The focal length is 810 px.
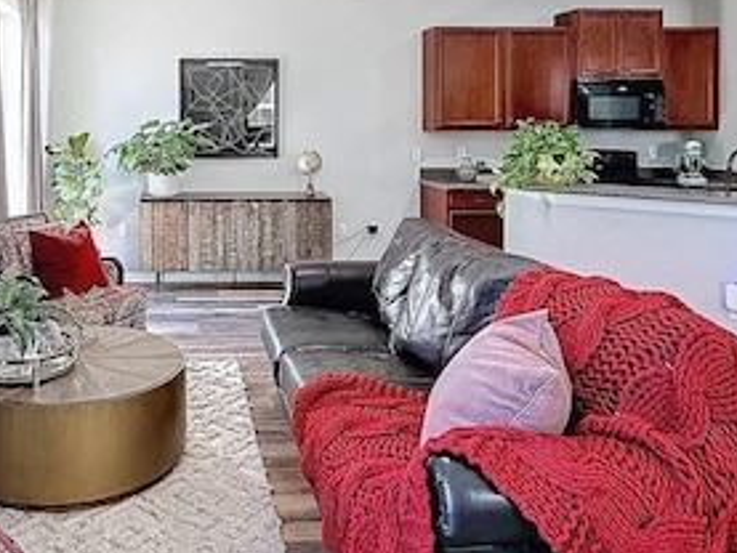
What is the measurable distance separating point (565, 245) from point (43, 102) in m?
4.02

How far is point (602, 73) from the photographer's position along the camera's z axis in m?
6.92

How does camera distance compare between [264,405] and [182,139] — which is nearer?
[264,405]

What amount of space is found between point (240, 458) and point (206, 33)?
4.21 m

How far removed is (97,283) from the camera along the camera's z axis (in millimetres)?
4308

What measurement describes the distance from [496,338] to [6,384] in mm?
1694

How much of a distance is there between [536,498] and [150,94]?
17.8ft

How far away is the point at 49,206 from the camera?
629cm

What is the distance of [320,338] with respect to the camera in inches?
139

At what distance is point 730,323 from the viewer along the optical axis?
4.61 metres

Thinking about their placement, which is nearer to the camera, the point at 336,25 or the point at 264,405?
the point at 264,405

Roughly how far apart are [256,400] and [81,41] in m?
3.79

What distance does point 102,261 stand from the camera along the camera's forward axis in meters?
4.70

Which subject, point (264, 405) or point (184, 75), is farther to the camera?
point (184, 75)

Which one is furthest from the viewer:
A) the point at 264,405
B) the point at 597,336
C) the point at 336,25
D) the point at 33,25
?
the point at 336,25

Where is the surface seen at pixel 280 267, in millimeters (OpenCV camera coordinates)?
(-723, -89, 6556)

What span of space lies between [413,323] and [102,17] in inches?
175

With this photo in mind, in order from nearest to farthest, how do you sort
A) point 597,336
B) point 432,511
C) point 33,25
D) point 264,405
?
point 432,511
point 597,336
point 264,405
point 33,25

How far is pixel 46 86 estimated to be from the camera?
6.25m

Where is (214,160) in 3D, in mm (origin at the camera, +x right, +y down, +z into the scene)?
(-1307, -975, 6717)

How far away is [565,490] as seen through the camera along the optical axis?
1.91 metres

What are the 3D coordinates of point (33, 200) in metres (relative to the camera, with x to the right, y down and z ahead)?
(-2.48, -0.54, 5.67)

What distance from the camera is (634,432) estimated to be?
2067mm
